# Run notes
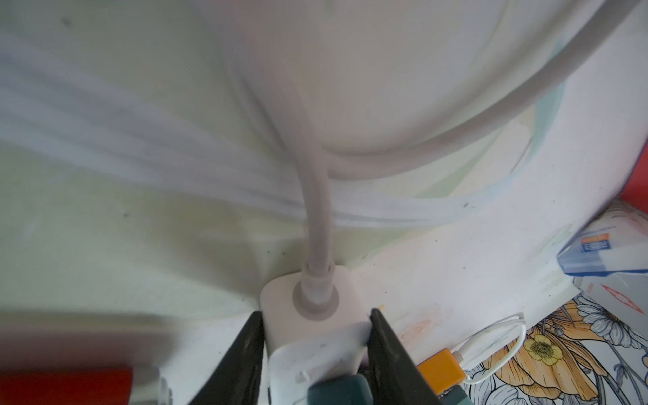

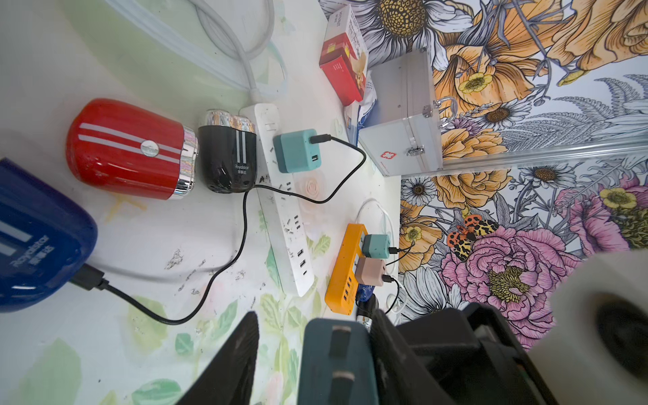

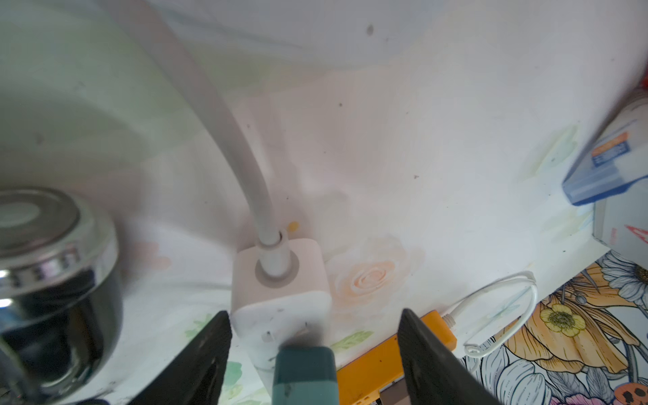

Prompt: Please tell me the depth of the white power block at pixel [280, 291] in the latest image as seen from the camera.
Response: About 84 millimeters from the camera.

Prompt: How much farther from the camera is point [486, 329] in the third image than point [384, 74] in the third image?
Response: Looks like 363 millimeters.

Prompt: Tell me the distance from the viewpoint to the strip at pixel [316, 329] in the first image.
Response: Approximately 81 millimeters.

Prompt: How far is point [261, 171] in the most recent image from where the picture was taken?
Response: Estimated at 88 millimeters.

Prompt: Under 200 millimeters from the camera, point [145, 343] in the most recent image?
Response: Yes.

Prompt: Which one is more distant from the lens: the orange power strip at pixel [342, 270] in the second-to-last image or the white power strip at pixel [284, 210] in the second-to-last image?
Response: I'd go with the orange power strip.

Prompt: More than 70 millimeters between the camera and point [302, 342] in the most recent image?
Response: Yes.

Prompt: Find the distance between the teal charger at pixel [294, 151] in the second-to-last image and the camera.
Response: 243 millimeters from the camera.

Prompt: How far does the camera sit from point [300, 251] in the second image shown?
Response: 296 millimeters.

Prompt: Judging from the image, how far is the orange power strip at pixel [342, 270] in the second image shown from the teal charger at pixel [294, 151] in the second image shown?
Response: Roughly 244 millimeters.

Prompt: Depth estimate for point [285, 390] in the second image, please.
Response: 290 millimeters.

